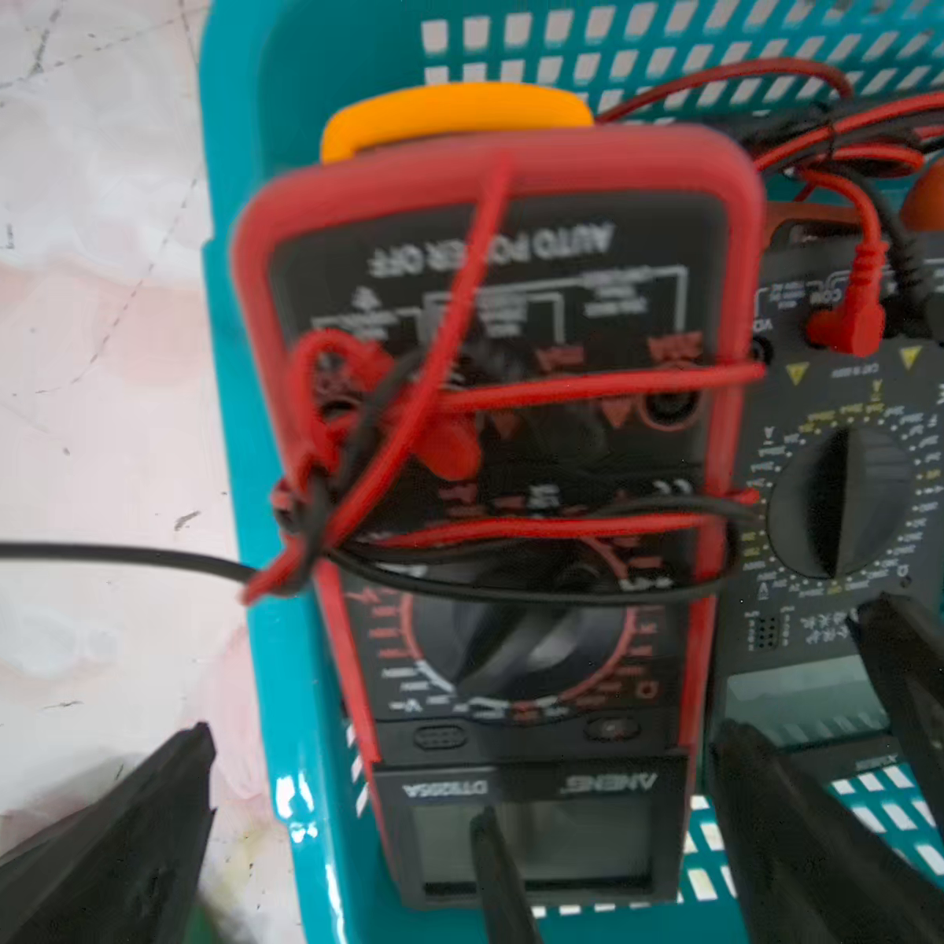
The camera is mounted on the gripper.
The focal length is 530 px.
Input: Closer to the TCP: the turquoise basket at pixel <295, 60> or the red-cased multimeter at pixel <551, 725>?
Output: The red-cased multimeter
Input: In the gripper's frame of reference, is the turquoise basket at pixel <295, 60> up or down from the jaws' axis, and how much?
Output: 11.1 cm up
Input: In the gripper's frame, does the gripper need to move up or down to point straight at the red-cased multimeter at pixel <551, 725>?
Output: Down
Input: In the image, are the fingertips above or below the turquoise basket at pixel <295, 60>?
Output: Below
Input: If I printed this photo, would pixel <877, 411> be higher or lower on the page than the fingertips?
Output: Higher
